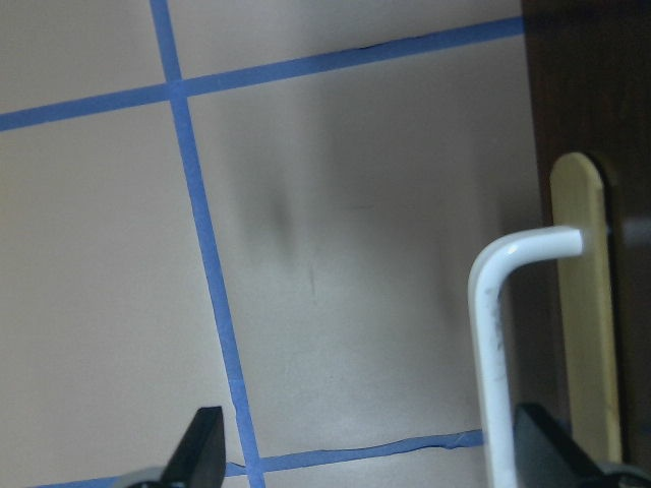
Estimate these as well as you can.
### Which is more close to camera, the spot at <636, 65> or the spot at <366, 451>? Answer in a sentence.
It looks like the spot at <636, 65> is nearer.

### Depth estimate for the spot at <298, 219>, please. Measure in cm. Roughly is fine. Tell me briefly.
Maybe 28 centimetres.

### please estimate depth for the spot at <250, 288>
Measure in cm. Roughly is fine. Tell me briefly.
Looks like 29 centimetres.

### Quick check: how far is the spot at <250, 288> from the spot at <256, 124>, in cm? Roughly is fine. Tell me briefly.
Roughly 10 centimetres in a straight line.

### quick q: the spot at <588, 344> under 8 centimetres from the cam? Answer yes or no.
no

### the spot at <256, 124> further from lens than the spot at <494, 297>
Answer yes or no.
yes

